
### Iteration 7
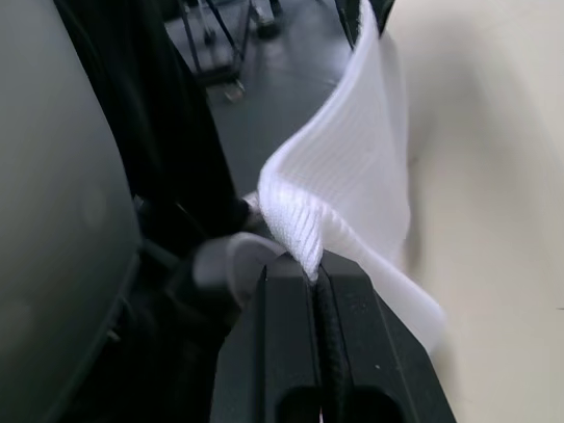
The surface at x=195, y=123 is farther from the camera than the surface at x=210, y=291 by 18 in.

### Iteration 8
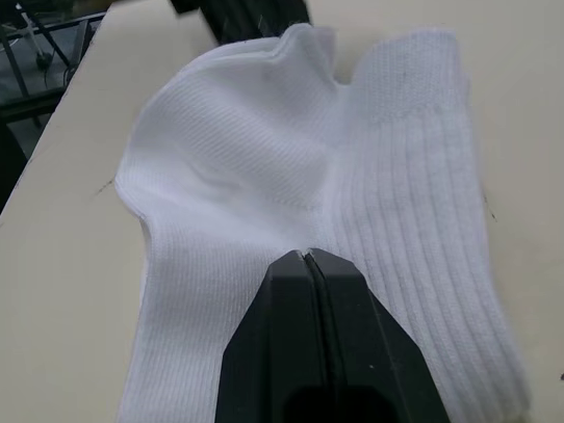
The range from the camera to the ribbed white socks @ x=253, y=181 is 5 in.
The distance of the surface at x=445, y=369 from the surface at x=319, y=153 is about 3 in.
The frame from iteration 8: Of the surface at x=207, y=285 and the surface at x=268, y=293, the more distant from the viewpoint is the surface at x=207, y=285.
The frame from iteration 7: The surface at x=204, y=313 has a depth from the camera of 14 in.
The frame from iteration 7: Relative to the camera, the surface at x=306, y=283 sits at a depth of 3 in.
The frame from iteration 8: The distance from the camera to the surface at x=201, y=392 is 3 in.
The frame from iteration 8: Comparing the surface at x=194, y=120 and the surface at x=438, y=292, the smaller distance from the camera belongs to the surface at x=438, y=292.
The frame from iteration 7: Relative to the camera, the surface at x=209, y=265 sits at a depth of 15 in.
